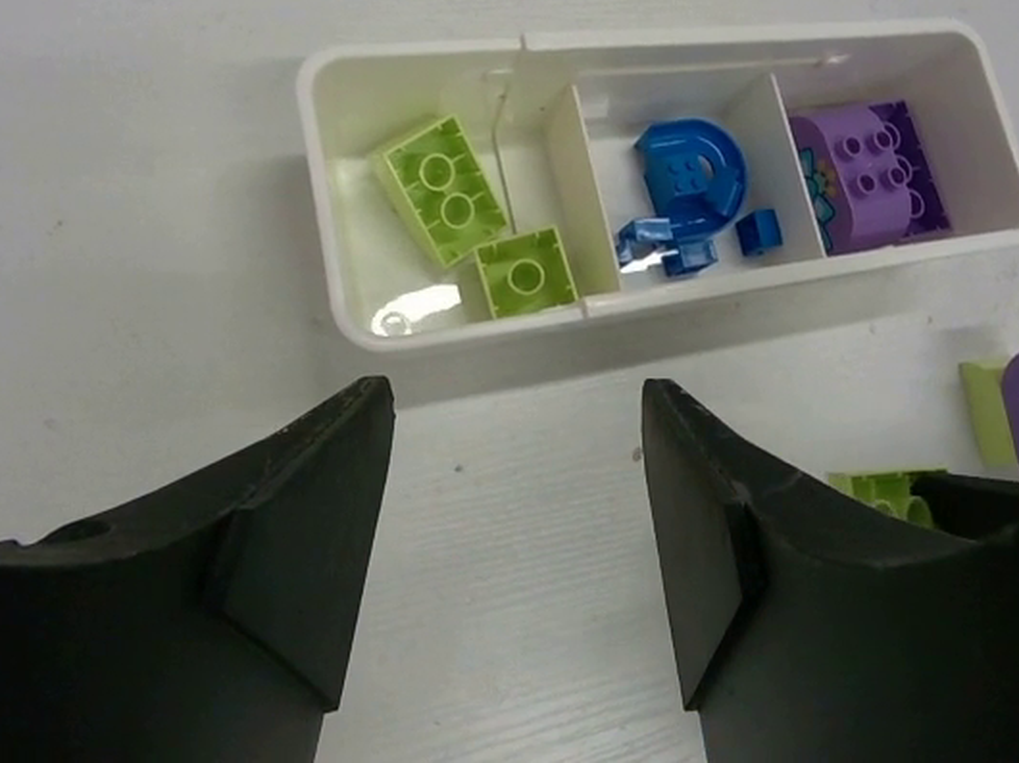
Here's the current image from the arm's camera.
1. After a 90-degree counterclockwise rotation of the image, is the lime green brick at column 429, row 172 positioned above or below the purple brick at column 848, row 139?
below
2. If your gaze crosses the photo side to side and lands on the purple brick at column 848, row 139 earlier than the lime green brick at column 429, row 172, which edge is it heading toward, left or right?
left
